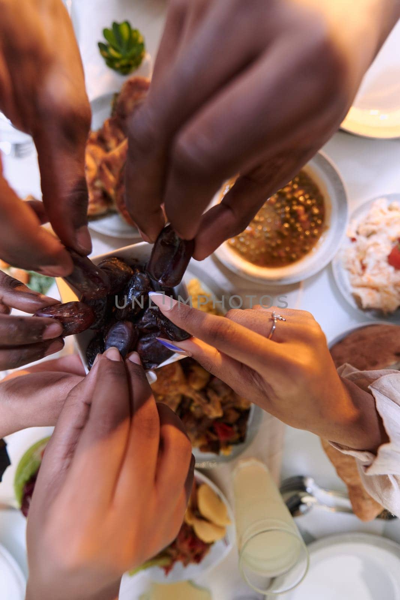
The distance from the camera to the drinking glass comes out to 16.6 inches.
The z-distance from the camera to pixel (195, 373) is 16.4 inches.
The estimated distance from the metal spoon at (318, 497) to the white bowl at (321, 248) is 12.1 inches.
